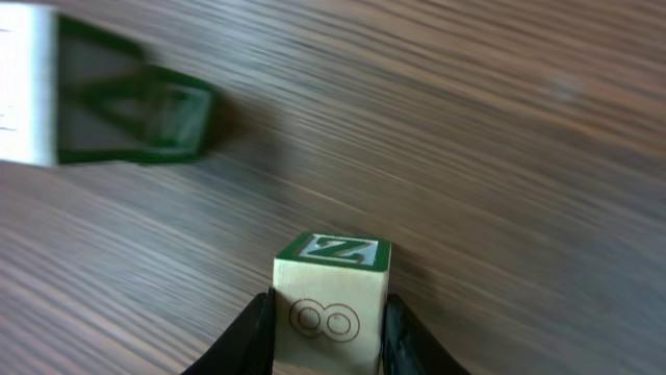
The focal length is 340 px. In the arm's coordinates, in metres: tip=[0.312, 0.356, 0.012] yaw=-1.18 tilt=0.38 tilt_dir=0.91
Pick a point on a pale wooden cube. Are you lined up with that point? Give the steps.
Pale wooden cube: pixel (331, 267)
Going straight down, the gripper lands at: (329, 310)
Gap right in the image ≈ 0.002 m
Gap up in the image ≈ 0.016 m
Image right, in the arm's axes = (cos(yaw), sin(yaw)) = (cos(-1.18), sin(-1.18)) = (0.381, -0.925)
Image up, in the arm's axes = (-sin(yaw), cos(yaw)) = (0.925, 0.381)
Move = gap right × image right + gap up × image up = 0.002 × (0.381, -0.925) + 0.016 × (0.925, 0.381) = (0.016, 0.004) m
Goal = tip + move = (0.312, 0.356) + (0.016, 0.004) = (0.328, 0.360) m
Distance to move = √(0.016² + 0.004²) = 0.016 m
Lined up (within 0.02 m)? 0.016 < 0.02, so yes
